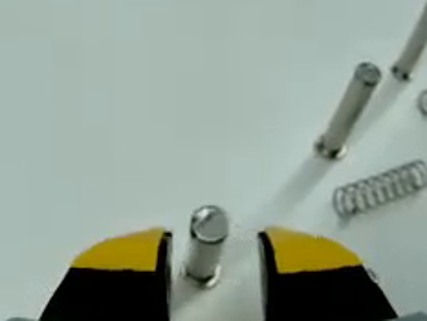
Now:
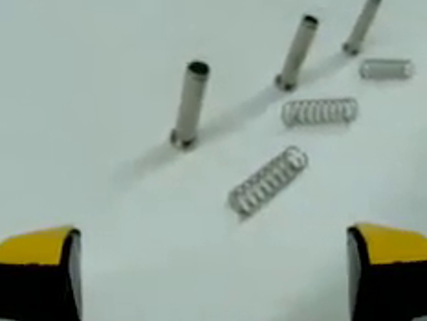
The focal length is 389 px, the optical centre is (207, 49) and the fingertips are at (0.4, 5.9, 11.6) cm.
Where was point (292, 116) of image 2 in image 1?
[346, 200]
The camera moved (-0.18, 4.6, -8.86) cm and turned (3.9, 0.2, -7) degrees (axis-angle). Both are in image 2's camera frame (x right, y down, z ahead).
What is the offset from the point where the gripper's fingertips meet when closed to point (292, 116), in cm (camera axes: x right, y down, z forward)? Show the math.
Match in image 1: (346, 200)
Lens distortion: too large to triangulate
Estimated depth ≈ 24.4 cm
Right of the camera = (x - centre x) × depth / focal length = (292 - 207) × 24.4 / 389 = 5.3 cm
Down from the camera = (y - centre y) × depth / focal length = (116 - 49) × 24.4 / 389 = 4.2 cm
Offset = (right, down, depth) - fingertips = (5.3, 4.2, 24.4) - (0.4, 5.9, 11.6) = (4.9, -1.7, 12.8) cm
Would the fingertips close on that exact spot? no
